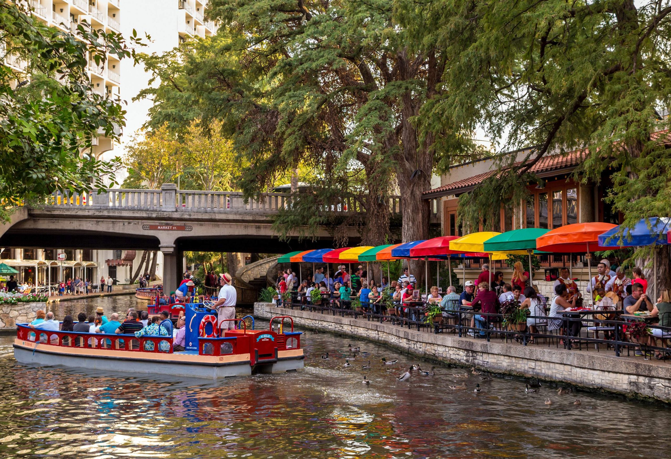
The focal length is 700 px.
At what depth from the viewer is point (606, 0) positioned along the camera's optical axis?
16.1m

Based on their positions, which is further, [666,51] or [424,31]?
[424,31]

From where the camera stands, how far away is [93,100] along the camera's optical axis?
36.3ft

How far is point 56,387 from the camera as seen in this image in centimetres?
1520

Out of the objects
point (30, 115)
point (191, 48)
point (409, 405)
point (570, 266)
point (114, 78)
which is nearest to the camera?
point (30, 115)

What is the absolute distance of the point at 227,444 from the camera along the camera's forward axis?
33.2 feet

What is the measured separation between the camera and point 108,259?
77375 millimetres

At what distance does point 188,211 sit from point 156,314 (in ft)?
30.3

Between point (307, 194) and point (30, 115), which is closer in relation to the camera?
point (30, 115)

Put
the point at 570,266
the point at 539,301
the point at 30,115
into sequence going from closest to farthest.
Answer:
the point at 30,115 < the point at 539,301 < the point at 570,266

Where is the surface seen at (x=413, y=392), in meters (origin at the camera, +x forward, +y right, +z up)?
(13.89, 1.54, -3.23)

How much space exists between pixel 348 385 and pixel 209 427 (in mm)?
4342

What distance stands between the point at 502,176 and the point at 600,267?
4.71 m

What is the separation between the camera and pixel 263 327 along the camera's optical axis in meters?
29.3

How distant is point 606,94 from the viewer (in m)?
15.2

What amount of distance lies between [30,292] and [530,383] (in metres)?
26.1

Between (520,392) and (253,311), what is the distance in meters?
26.3

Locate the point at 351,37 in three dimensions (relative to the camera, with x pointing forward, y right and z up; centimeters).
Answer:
(2831, 66, 777)

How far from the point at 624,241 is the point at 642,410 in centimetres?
320

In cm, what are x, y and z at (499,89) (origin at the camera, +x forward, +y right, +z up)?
(1923, 452, 384)

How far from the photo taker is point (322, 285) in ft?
108

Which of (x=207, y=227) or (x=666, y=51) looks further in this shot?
(x=207, y=227)

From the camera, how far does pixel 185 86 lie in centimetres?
3938
